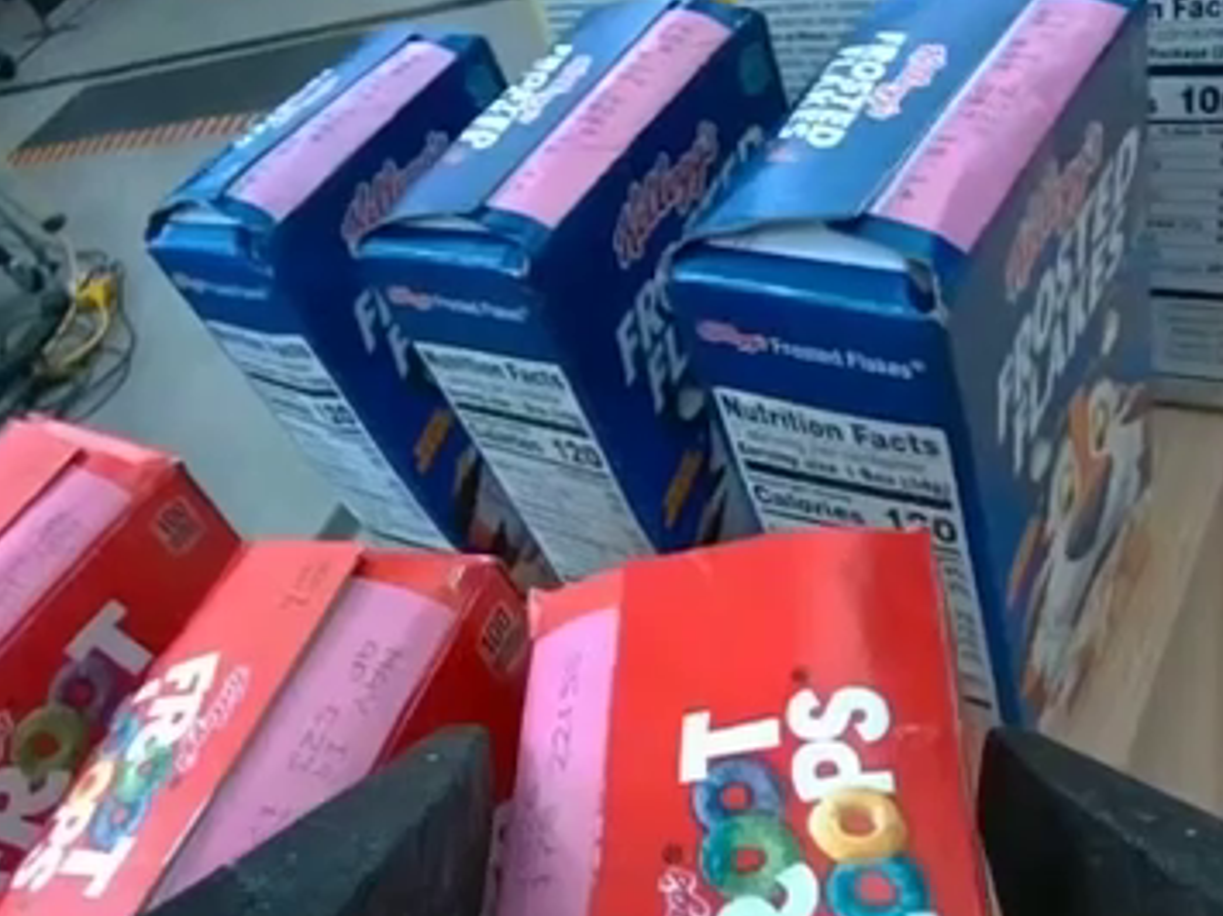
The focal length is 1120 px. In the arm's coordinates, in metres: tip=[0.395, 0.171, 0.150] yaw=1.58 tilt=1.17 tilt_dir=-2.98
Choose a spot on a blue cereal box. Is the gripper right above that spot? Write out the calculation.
Blue cereal box: at (914, 263)
Spot straight below the gripper: (739, 773)
Error right in the image ≈ 0.029 m
Error up in the image ≈ 0.053 m
Image right, in the arm's axes = (cos(yaw), sin(yaw)) = (cos(1.58), sin(1.58)) = (-0.009, 1.000)
Image up, in the arm's axes = (-sin(yaw), cos(yaw)) = (-1.000, -0.009)
Move = error right · image right + error up · image up = 0.029 · (-0.009, 1.000) + 0.053 · (-1.000, -0.009) = (-0.053, 0.029) m
New position = tip + move = (0.395, 0.171) + (-0.053, 0.029) = (0.342, 0.200) m
Distance to move = √((-0.053)² + 0.029²) = 0.060 m
Lined up (within 0.02 m)? 0.060 ≥ 0.02, so no
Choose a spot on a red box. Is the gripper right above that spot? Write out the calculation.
Red box: at (346, 649)
Spot straight below the gripper: (739, 773)
Error right in the image ≈ -0.038 m
Error up in the image ≈ 0.013 m
Image right, in the arm's axes = (cos(yaw), sin(yaw)) = (cos(1.58), sin(1.58)) = (-0.009, 1.000)
Image up, in the arm's axes = (-sin(yaw), cos(yaw)) = (-1.000, -0.009)
Move = error right · image right + error up · image up = -0.038 · (-0.009, 1.000) + 0.013 · (-1.000, -0.009) = (-0.013, -0.038) m
New position = tip + move = (0.395, 0.171) + (-0.013, -0.038) = (0.382, 0.133) m
Distance to move = √((-0.013)² + (-0.038)²) = 0.040 m
Lined up (within 0.02 m)? 0.040 ≥ 0.02, so no
